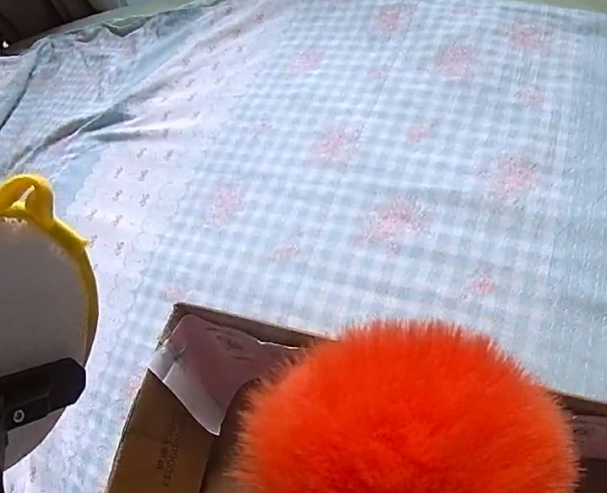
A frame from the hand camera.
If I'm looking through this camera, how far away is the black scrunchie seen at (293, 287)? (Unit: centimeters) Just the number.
Not found.

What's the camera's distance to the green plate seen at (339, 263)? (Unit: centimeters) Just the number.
Not in this picture.

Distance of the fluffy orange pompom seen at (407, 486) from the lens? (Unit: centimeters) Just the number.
7.5

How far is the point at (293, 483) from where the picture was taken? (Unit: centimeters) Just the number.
8.2

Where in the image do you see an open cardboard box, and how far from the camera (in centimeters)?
(154, 469), 30.6 cm

